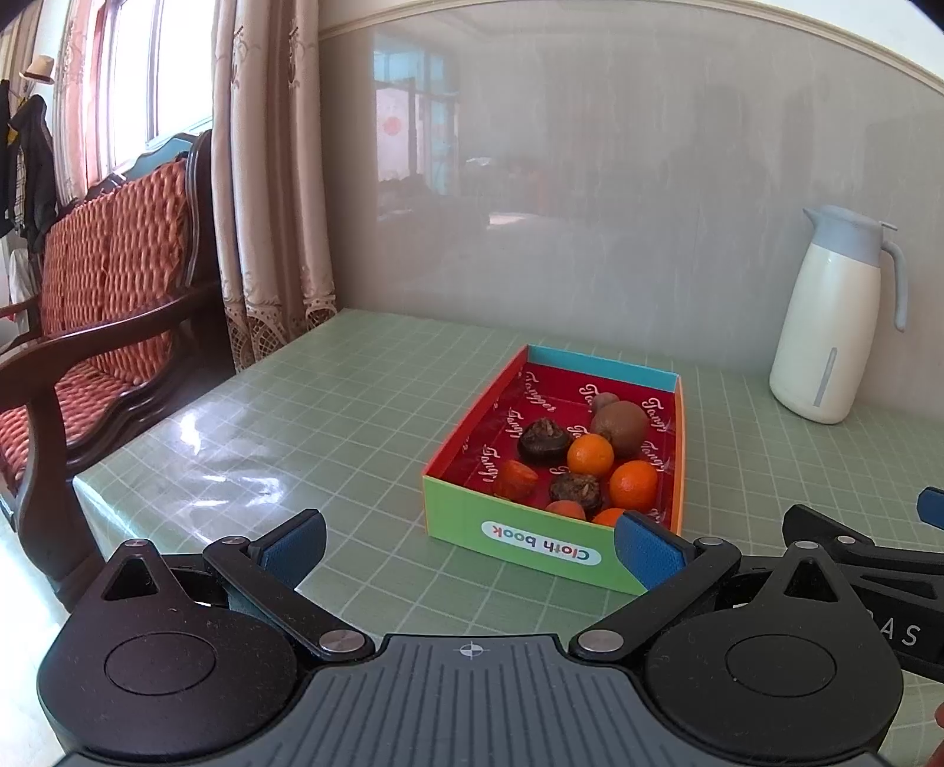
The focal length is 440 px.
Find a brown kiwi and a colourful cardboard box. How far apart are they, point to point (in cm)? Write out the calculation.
Brown kiwi: at (620, 426), depth ≈ 35.9 cm
Colourful cardboard box: at (534, 546), depth ≈ 26.2 cm
Difference across the image ≈ 11.1 cm
Depth difference = 35.9 - 26.2 = 9.7 cm
Straight-line distance = √(difference across the image² + depth difference²) = √(11.1² + 9.7²) = 14.7 cm
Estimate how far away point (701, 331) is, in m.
0.56
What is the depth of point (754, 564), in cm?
8.2
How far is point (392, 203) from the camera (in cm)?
65.3
